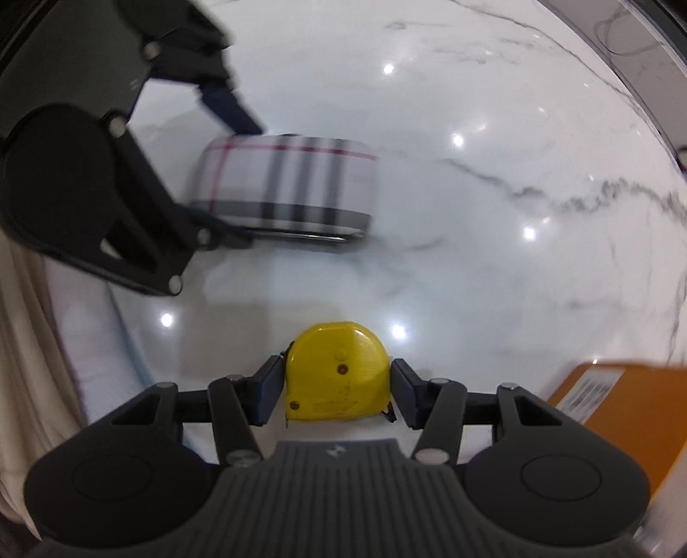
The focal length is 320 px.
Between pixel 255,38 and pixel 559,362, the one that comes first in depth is pixel 559,362.
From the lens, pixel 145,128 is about 200 millimeters away.
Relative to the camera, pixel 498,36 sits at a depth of 211 millimeters.
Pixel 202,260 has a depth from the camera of 187 millimeters.
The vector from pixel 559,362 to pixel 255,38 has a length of 347 millimeters.
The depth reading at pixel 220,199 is 168 millimeters.
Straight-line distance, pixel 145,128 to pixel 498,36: 333 millimeters.
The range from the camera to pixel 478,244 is 186 millimeters.
